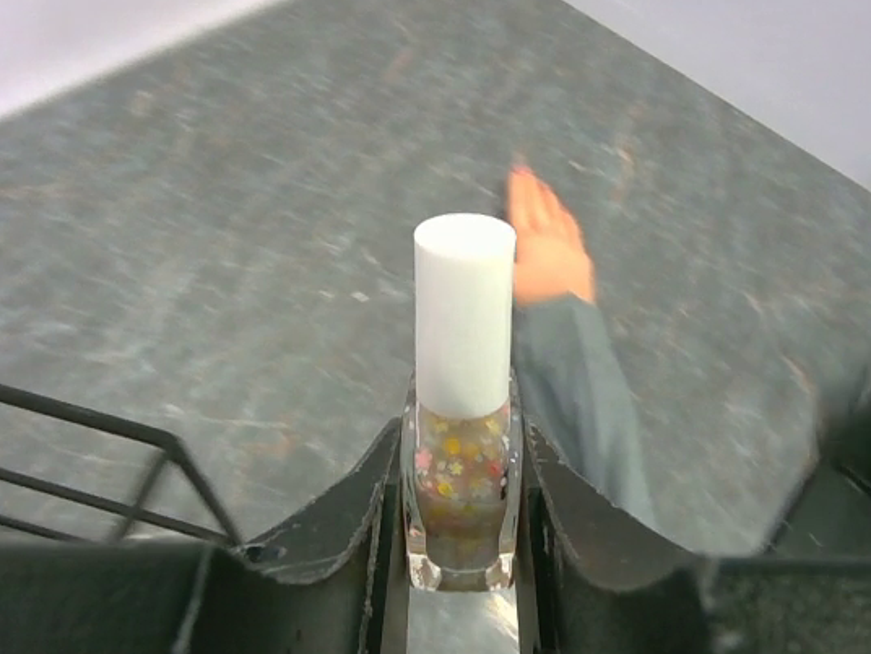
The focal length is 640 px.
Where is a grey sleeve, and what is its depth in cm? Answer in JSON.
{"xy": [574, 391], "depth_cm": 44.8}
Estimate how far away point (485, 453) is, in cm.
10.6
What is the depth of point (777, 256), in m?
0.612
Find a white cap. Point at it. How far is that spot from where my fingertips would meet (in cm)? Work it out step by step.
Where the fingertips would meet: pixel (466, 431), depth: about 14.9 cm
White cap: pixel (462, 251), depth: about 9.4 cm
Forward = object depth - fingertip depth = 9.4 - 14.9 = -5.5 cm
Right of the fingertips: about 0.0 cm
Down from the fingertips: about -3.3 cm
Total distance = sqrt(forward^2 + right^2 + down^2) = sqrt((-5.5)^2 + 0.0^2 + (-3.3)^2) = 6.4 cm
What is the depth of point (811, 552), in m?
0.456
